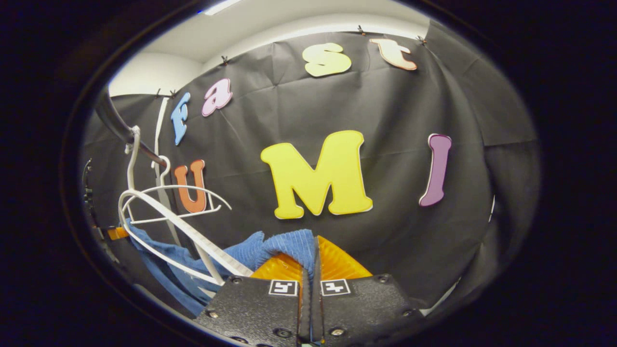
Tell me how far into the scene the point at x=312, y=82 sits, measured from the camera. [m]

around 0.498 metres

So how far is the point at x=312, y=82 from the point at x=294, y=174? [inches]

around 16.5 inches

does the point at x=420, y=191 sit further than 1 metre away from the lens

no

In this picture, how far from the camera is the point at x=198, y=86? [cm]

around 59.2 centimetres

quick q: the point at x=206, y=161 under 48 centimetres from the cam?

no

